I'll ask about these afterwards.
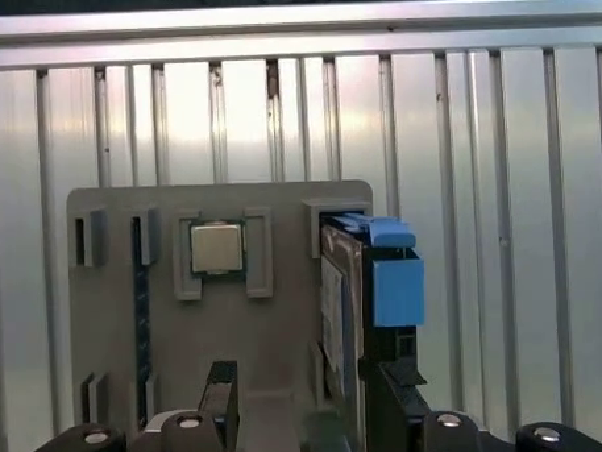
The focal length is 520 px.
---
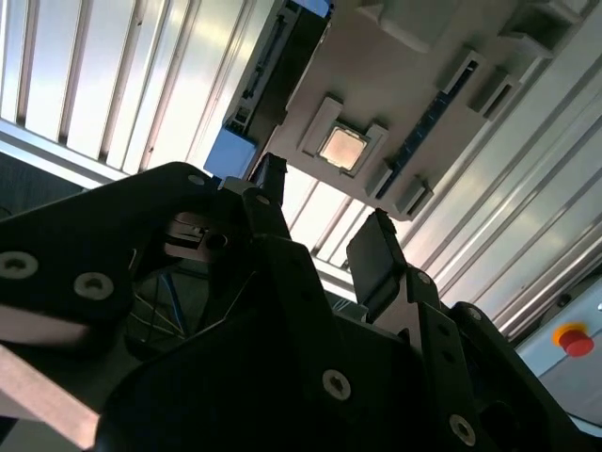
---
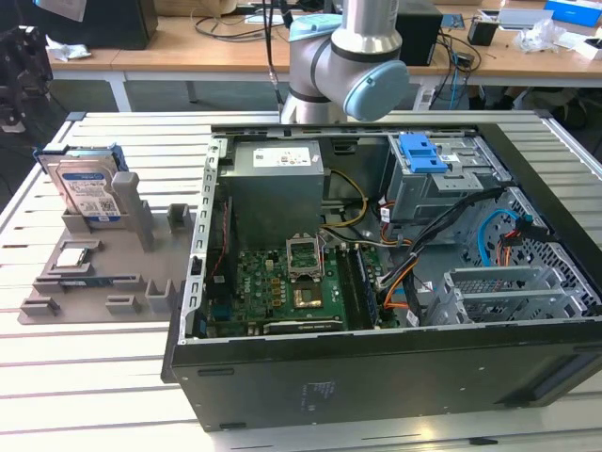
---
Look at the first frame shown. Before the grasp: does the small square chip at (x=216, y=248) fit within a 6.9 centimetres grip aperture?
yes
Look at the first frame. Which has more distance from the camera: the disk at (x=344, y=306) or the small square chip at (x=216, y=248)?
small square chip
